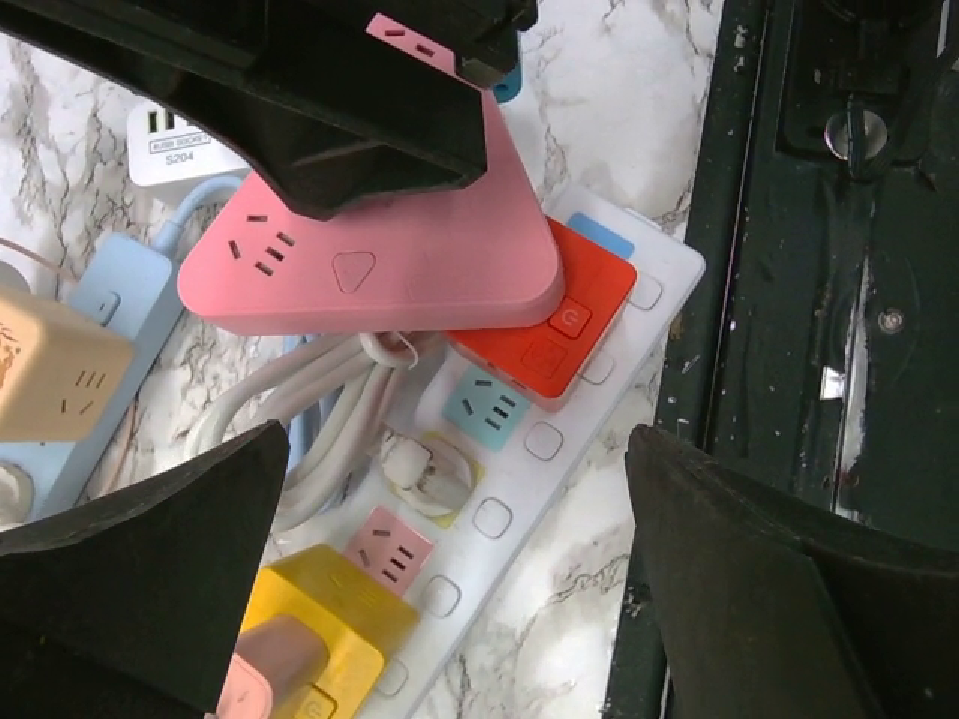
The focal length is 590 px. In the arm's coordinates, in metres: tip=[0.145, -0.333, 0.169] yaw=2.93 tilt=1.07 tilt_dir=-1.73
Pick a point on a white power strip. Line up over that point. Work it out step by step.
White power strip: at (528, 450)
Where the gripper would land: (495, 459)
Error right in the image ≈ 0.014 m
Error up in the image ≈ 0.004 m
Image right, in the arm's axes = (cos(yaw), sin(yaw)) = (cos(2.93), sin(2.93)) = (-0.978, 0.210)
Image up, in the arm's axes = (-sin(yaw), cos(yaw)) = (-0.210, -0.978)
Move = error right · image right + error up · image up = 0.014 · (-0.978, 0.210) + 0.004 · (-0.210, -0.978) = (-0.015, -0.001) m
Goal = tip + move = (0.145, -0.333) + (-0.015, -0.001) = (0.130, -0.334) m
Length of the move = √((-0.015)² + (-0.001)²) = 0.015 m
Already lined up (within 0.02 m)? 0.015 < 0.02, so yes
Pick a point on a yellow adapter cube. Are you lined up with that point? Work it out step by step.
Yellow adapter cube: at (364, 622)
Where the gripper would land: (495, 459)
Error right in the image ≈ -0.046 m
Error up in the image ≈ -0.062 m
Image right, in the arm's axes = (cos(yaw), sin(yaw)) = (cos(2.93), sin(2.93)) = (-0.978, 0.210)
Image up, in the arm's axes = (-sin(yaw), cos(yaw)) = (-0.210, -0.978)
Move = error right · image right + error up · image up = -0.046 · (-0.978, 0.210) + (-0.062) · (-0.210, -0.978) = (0.058, 0.051) m
Goal = tip + move = (0.145, -0.333) + (0.058, 0.051) = (0.203, -0.282) m
Length of the move = √(0.058² + 0.051²) = 0.077 m
Lined up (within 0.02 m)? 0.077 ≥ 0.02, so no
